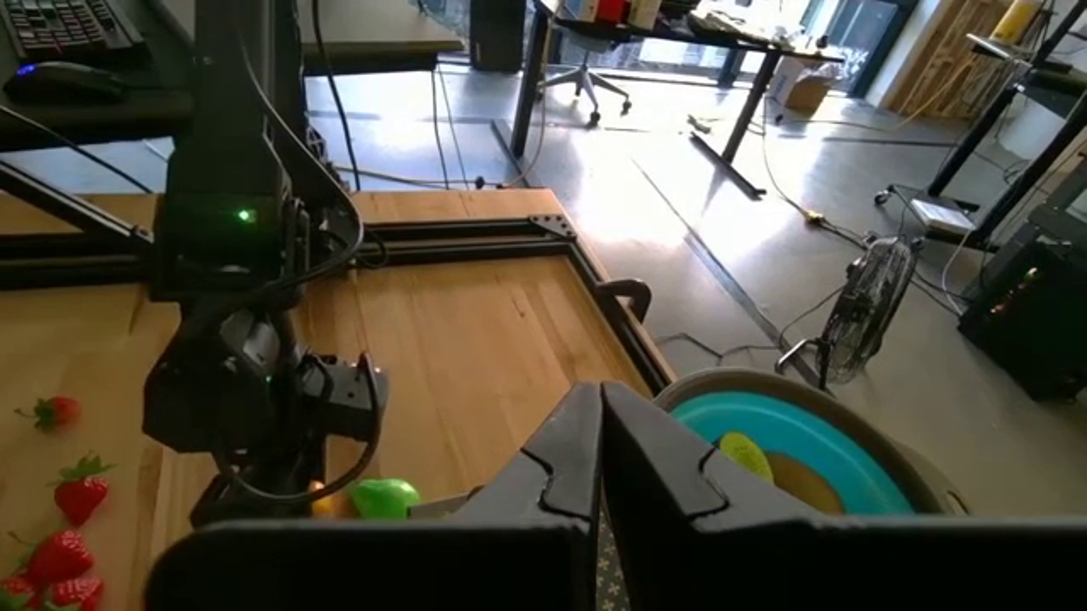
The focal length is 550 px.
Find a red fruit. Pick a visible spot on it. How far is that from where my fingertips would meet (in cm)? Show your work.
Where the fingertips would meet: pixel (608, 397), depth ≈ 10.9 cm
Red fruit: pixel (61, 559), depth ≈ 38.0 cm
Forward = object depth - fingertip depth = 38.0 - 10.9 = 27.1 cm
Right of the fingertips ≈ -35.5 cm
Down from the fingertips ≈ 16.0 cm
Straight-line distance = sqrt(forward^2 + right^2 + down^2) = sqrt(27.1^2 + (-35.5)^2 + 16.0^2) = 47.4 cm
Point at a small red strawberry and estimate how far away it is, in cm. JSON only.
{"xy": [55, 409], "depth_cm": 46.7}
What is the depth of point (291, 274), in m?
0.34
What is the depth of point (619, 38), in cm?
228.1
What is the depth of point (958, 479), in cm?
186.8
